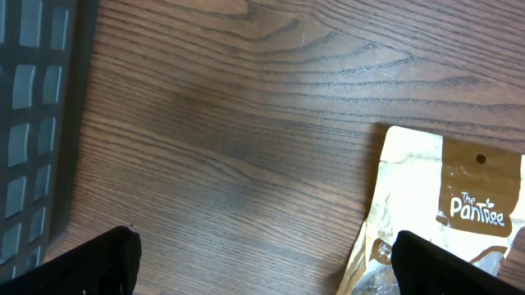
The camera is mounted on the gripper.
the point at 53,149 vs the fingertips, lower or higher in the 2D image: Higher.
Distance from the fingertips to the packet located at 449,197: 20 centimeters.
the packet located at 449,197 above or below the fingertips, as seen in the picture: Above.
